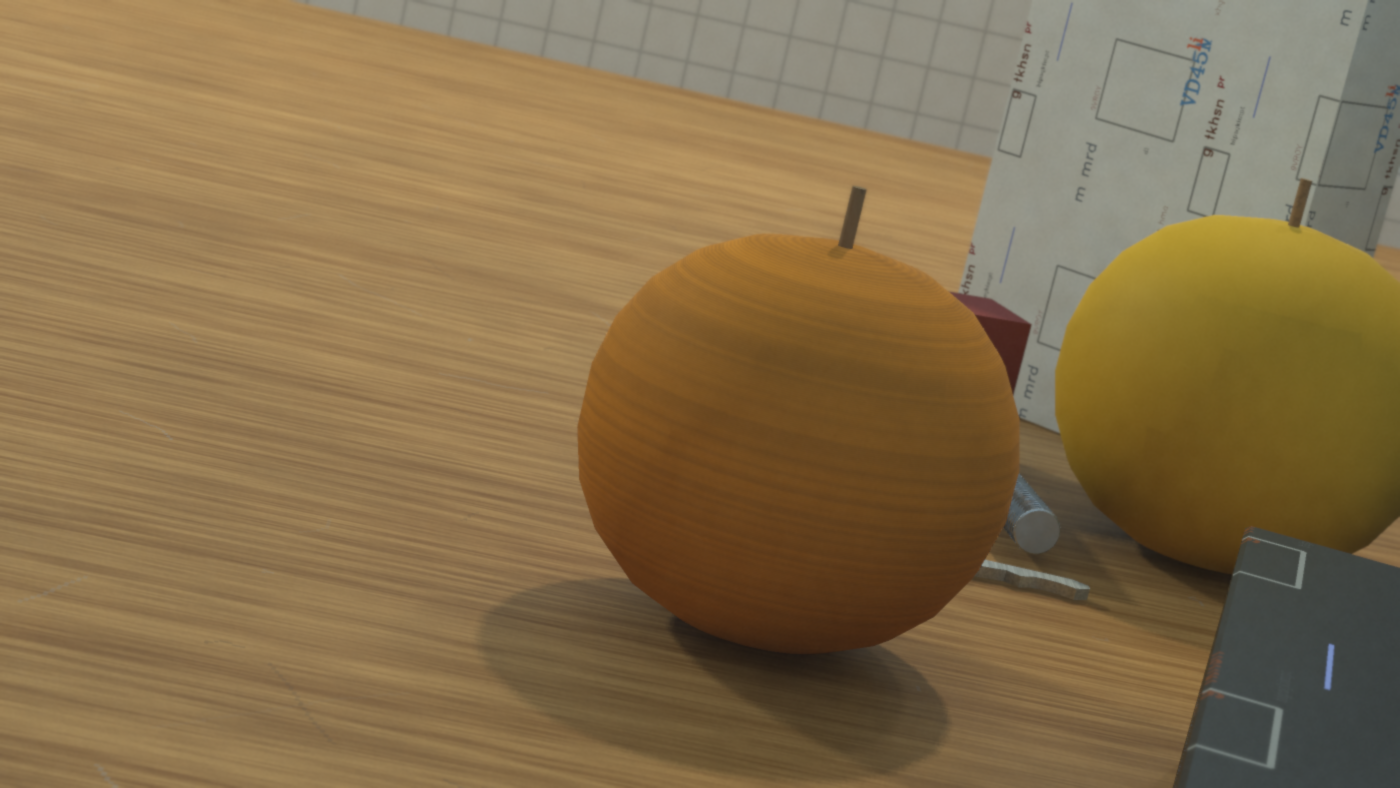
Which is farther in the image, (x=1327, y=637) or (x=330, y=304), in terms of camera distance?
(x=330, y=304)

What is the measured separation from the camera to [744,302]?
435mm

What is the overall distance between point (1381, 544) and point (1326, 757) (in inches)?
13.18

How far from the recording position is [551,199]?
86.8cm

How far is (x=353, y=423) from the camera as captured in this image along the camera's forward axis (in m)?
0.544

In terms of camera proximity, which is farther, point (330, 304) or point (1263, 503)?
point (330, 304)

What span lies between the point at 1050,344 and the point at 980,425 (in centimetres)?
25.6

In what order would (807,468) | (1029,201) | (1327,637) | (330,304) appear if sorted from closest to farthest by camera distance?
1. (1327,637)
2. (807,468)
3. (330,304)
4. (1029,201)

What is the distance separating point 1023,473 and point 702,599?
8.37 inches

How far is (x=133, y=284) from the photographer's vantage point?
0.619 m

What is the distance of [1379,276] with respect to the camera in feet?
1.861

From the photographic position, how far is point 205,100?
904mm

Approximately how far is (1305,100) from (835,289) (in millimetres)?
244

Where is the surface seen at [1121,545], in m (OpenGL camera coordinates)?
(0.091, -0.033, -0.591)

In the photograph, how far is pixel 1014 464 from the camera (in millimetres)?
452

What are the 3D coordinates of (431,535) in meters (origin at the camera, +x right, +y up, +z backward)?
(-0.047, -0.025, -0.482)

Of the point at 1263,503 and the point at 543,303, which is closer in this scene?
the point at 1263,503

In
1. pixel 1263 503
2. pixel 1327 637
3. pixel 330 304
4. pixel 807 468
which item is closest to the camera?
pixel 1327 637

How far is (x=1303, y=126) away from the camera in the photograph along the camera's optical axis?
643mm

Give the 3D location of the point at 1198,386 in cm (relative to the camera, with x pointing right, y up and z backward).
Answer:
(10.0, 0.2, -55.0)

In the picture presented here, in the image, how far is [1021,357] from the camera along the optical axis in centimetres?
62.4

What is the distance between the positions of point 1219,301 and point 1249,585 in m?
0.159

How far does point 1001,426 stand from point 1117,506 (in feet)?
0.446
